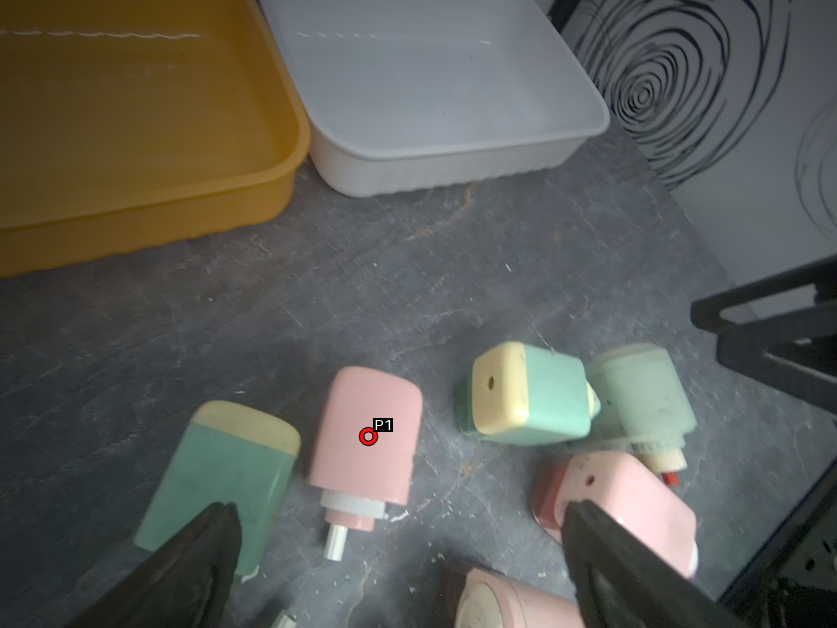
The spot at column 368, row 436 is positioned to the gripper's left.
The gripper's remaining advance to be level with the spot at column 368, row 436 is 0.08 m.
